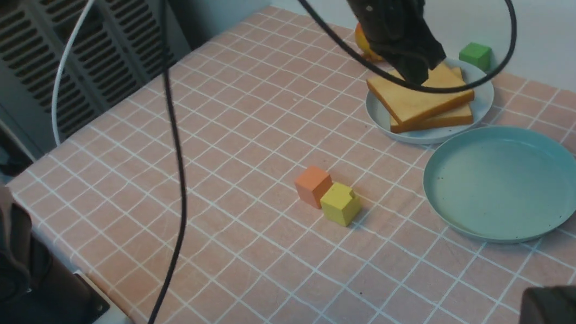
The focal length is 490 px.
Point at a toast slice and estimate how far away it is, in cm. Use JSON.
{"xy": [411, 105], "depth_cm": 69.6}
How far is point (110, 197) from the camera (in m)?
0.728
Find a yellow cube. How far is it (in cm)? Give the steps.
Position in the image: (341, 207)
Endpoints: (329, 219), (352, 189)
Size in pixels = sqrt((352 - 329)^2 + (219 - 189)^2) = 38 px
Physical size: about 4.8 cm
Distance from the camera = focal length * physical size / size in pixels = 490 * 4.8 / 38 = 61.9 cm
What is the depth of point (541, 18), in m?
0.663
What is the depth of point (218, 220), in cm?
66.2
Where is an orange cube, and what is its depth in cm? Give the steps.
Position in the image: (312, 182)
Endpoints: (304, 201), (320, 168)
Size in pixels = sqrt((320 - 304)^2 + (201 - 168)^2) = 37 px
Physical size: about 4.8 cm
Distance from the camera = focal length * physical size / size in pixels = 490 * 4.8 / 37 = 63.6 cm
